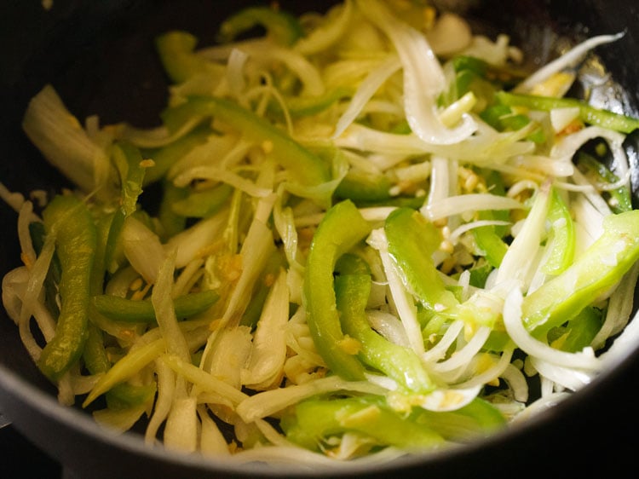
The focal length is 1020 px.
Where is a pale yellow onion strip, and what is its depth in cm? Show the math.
Location: (250, 262)
Edge pixels: (228, 323), (273, 195)
Size in the image = √((273 - 228)² + (323 - 195)²) = 136 px
True size ≈ 4.4 cm
Depth = focal length · true size / size in the image = 1020 · 4.4 / 136 = 33.0 cm
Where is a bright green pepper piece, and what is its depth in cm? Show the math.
Location: (70, 280)
Edge pixels: (56, 379), (75, 197)
Size in the image = √((75 - 56)² + (379 - 197)²) = 183 px
True size ≈ 5.8 cm
Depth = focal length · true size / size in the image = 1020 · 5.8 / 183 = 32.3 cm
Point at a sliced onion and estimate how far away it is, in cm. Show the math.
Location: (539, 346)
Edge pixels: (503, 312), (595, 371)
Size in the image = √((595 - 503)² + (371 - 312)²) = 109 px
True size ≈ 3.2 cm
Depth = focal length · true size / size in the image = 1020 · 3.2 / 109 = 29.9 cm
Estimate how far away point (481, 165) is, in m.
0.355
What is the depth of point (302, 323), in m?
0.323
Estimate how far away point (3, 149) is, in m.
0.348
